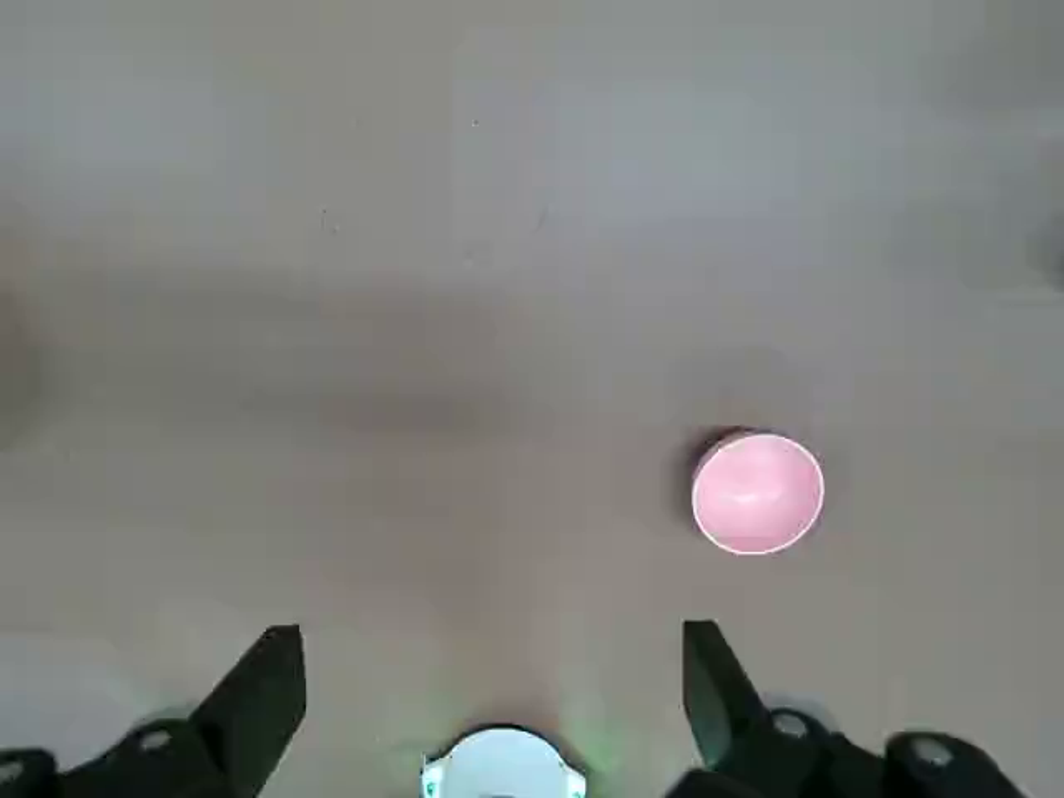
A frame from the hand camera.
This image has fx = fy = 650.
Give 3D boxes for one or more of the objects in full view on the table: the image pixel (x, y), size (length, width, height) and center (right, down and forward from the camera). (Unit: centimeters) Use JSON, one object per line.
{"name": "pink bowl", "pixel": [753, 492], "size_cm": [12.0, 11.8, 2.5], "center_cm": [21.8, 9.1, 62.7]}

